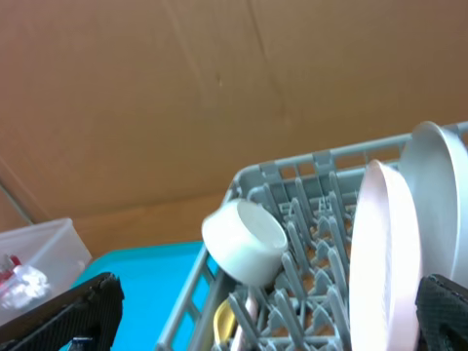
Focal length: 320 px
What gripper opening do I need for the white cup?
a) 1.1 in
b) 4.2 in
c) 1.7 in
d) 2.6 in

b)

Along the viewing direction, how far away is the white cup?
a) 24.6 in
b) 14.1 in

b)

